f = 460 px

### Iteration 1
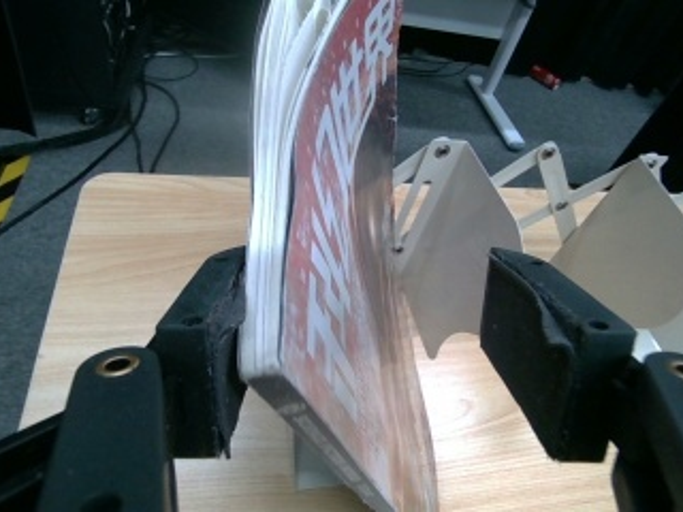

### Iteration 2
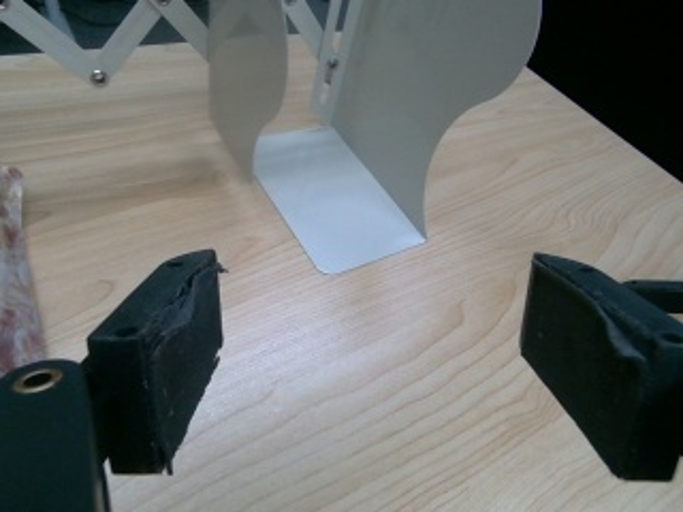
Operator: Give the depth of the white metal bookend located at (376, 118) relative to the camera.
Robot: Approximately 330 millimetres.
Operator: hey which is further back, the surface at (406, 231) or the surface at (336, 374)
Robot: The surface at (406, 231).
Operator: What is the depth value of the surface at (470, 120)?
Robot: Approximately 444 millimetres.
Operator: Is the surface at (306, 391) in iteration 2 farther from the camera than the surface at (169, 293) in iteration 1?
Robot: No.
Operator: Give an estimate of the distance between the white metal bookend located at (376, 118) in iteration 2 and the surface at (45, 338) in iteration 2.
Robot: Approximately 244 millimetres.
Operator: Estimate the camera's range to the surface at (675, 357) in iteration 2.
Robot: Approximately 64 millimetres.
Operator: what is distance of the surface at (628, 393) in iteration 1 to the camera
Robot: Approximately 68 millimetres.
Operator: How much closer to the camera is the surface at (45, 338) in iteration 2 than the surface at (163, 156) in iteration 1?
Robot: 1115 millimetres.
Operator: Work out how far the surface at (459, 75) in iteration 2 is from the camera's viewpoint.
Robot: Approximately 261 millimetres.
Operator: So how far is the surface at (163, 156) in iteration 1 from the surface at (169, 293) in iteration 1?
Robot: Approximately 1109 millimetres.
